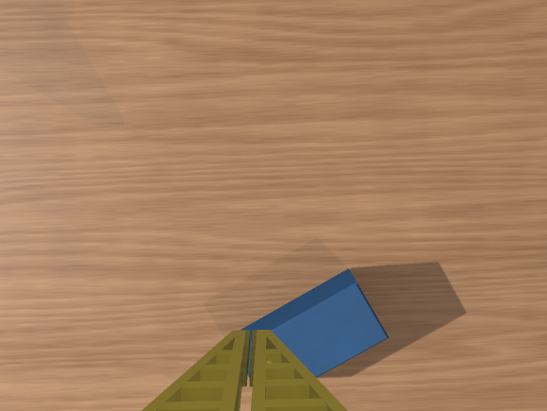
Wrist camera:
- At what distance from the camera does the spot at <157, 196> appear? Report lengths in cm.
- 27.4 cm
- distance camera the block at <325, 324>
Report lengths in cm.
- 25.1 cm
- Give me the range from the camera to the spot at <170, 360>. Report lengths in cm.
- 28.6 cm
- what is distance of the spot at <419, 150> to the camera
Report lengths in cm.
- 27.0 cm
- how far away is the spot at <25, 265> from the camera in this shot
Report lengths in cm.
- 27.9 cm
